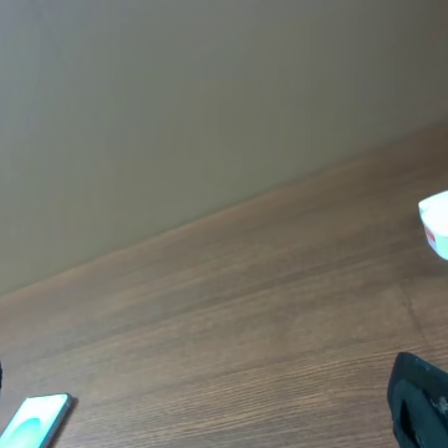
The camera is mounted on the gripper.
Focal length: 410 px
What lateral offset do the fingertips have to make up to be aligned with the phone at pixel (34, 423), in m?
Should be 0.158 metres left.

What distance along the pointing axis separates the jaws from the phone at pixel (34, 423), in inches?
7.9 inches in the pointing direction.

